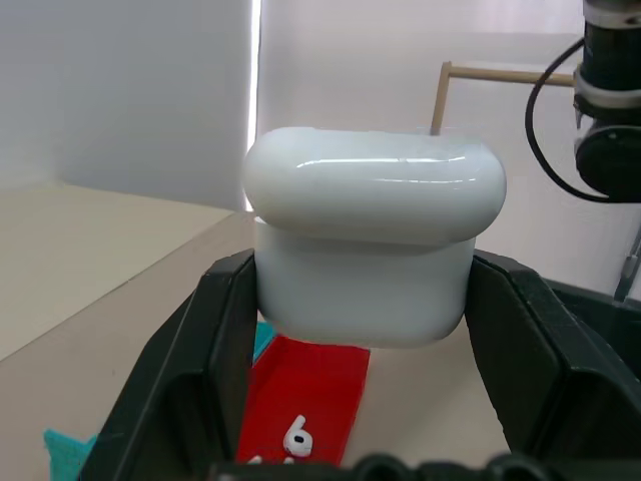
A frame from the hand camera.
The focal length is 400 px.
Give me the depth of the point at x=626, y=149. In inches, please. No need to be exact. 10 inches.
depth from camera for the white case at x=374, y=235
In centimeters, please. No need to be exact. 8 centimeters.
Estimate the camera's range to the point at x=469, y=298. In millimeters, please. 93 millimeters.
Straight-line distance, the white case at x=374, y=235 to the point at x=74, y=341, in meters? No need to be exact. 0.36 meters.
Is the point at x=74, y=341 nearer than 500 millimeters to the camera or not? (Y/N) Y.
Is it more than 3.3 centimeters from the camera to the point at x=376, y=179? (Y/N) Y.
